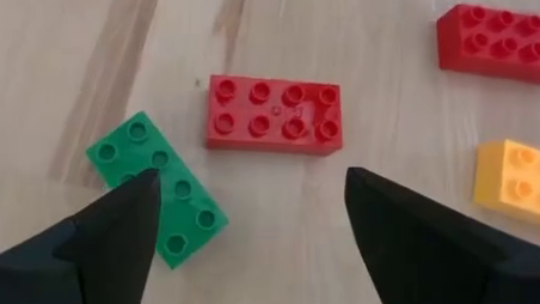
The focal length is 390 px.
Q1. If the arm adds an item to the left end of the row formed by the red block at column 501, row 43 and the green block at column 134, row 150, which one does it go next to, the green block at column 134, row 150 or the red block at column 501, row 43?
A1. The green block.

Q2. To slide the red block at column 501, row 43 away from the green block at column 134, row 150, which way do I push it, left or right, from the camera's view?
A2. Right.

